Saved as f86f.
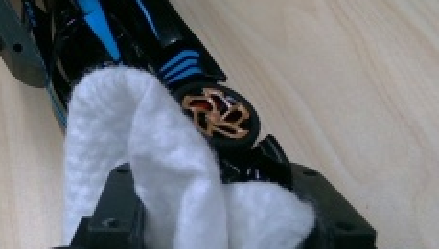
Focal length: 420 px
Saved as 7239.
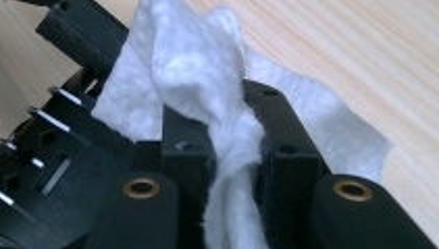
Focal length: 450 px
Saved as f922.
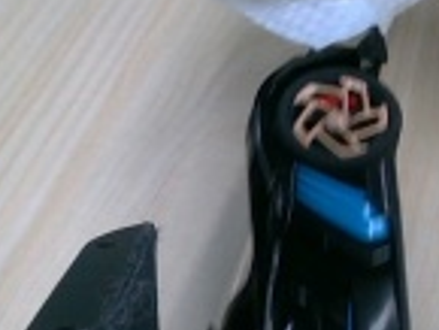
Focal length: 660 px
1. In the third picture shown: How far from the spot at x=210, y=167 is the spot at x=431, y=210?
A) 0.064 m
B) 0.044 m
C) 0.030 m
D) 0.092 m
A) 0.064 m
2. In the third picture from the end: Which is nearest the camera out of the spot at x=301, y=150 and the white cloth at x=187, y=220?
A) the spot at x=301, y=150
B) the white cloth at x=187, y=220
B) the white cloth at x=187, y=220
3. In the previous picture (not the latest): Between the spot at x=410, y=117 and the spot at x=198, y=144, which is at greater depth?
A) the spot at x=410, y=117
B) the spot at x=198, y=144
A) the spot at x=410, y=117
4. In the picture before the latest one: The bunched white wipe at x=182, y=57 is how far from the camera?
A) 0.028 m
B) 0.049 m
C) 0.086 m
C) 0.086 m
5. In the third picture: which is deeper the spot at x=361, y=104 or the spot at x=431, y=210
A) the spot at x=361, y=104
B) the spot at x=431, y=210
B) the spot at x=431, y=210
